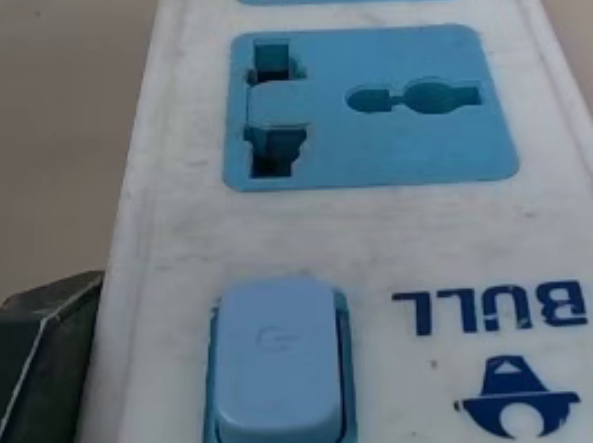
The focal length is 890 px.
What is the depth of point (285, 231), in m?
0.087
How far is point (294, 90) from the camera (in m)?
0.107
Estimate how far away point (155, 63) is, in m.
0.115
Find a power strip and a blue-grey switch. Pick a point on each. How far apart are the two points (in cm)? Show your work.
Power strip: at (401, 432), depth ≈ 7.1 cm
Blue-grey switch: at (278, 410), depth ≈ 6.8 cm
Offset in the image plane ≈ 1.0 cm
Depth offset = 7.1 - 6.8 = 0.3 cm
Total distance = √(offset in the image plane² + depth offset²) = √(1.0² + 0.3²) = 1.0 cm
